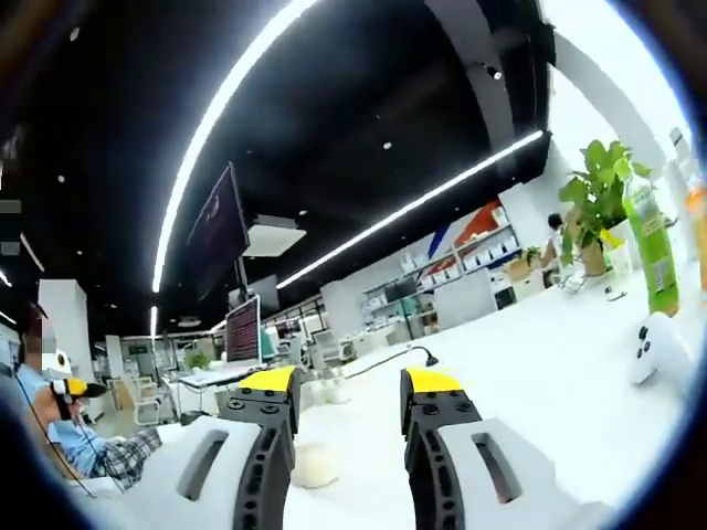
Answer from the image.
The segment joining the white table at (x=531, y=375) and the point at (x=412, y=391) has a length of 0.30 m.
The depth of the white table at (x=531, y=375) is 0.23 m.
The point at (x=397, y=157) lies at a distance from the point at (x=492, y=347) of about 3.06 m.
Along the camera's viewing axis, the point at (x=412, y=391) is 0.08 m out.
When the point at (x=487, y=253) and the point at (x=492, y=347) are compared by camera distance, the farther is the point at (x=487, y=253).
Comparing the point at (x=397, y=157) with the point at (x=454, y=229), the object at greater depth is the point at (x=454, y=229).
